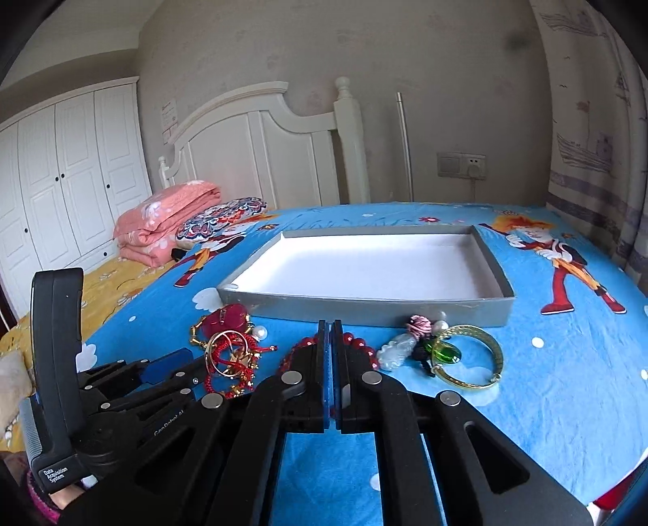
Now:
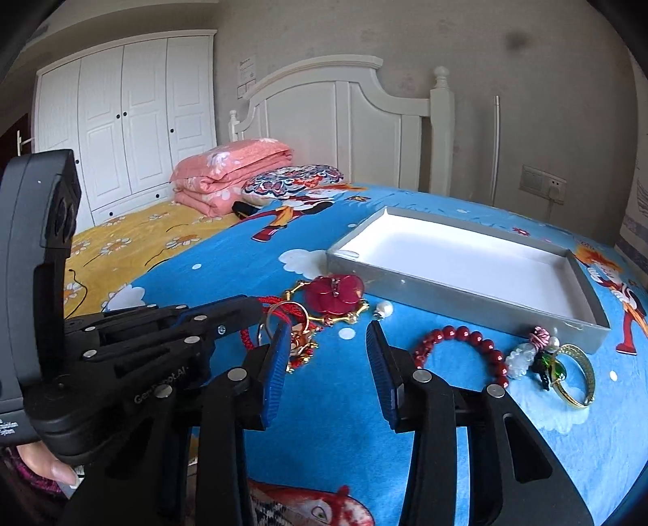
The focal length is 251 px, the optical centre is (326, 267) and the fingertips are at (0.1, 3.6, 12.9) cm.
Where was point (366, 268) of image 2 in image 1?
[247, 296]
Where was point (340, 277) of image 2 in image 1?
[227, 307]
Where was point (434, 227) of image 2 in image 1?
[332, 239]
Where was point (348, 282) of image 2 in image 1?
[234, 310]
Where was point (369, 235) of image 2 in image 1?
[265, 262]
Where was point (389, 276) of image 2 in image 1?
[267, 298]
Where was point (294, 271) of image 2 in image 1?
[202, 308]
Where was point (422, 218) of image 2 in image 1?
[318, 234]
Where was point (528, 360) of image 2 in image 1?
[404, 350]
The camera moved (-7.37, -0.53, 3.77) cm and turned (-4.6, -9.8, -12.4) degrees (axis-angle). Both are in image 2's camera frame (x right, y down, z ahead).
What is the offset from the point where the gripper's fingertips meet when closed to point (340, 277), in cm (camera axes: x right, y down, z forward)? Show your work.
Same point in image 1: (227, 307)
Lens distortion: too large to triangulate
Estimated depth ≈ 21.5 cm
Right of the camera = (x - centre x) × depth / focal length = (340 - 326) × 21.5 / 251 = 1.2 cm
Down from the camera = (y - centre y) × depth / focal length = (277 - 267) × 21.5 / 251 = 0.9 cm
Offset = (right, down, depth) - fingertips = (1.2, 0.9, 21.5) - (0.1, 3.6, 12.9) = (1.1, -2.7, 8.6) cm
Between the fingers? no
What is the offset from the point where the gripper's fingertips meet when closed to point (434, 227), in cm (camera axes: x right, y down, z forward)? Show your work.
Same point in image 1: (332, 239)
Lens distortion: too large to triangulate
Estimated depth ≈ 32.1 cm
Right of the camera ≈ 15.1 cm
Down from the camera ≈ -5.6 cm
Offset = (right, down, depth) - fingertips = (15.1, -5.6, 32.1) - (0.1, 3.6, 12.9) = (15.0, -9.2, 19.2) cm
Between the fingers? no
